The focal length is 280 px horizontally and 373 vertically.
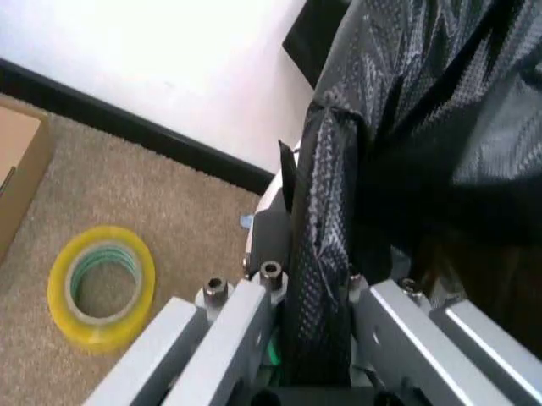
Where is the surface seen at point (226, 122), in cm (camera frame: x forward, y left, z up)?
(46.4, 7.3, 10.6)

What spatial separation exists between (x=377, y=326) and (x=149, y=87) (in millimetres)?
449

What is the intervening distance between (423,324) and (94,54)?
1.604 ft

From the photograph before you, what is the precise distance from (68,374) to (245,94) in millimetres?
367

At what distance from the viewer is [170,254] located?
0.443m

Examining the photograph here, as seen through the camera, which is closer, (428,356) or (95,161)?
(428,356)

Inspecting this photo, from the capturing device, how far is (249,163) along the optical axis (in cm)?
52.1

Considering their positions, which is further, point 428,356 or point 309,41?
point 309,41

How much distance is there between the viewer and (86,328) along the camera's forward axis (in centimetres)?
32.8

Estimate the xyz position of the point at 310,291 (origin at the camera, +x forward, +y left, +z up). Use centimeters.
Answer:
(8.6, -1.3, -2.0)

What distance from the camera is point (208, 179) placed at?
53.0 cm

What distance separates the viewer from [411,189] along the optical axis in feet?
0.387

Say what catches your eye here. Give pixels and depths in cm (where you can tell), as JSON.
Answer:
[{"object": "film", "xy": [326, 254]}, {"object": "yellow tape roll", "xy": [102, 285], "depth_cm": 38.1}]

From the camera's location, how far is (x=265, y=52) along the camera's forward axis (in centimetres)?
38.1

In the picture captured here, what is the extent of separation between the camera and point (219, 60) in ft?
1.299

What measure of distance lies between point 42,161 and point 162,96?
18.9 centimetres

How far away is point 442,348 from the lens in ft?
0.212

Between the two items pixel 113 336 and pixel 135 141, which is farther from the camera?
pixel 135 141
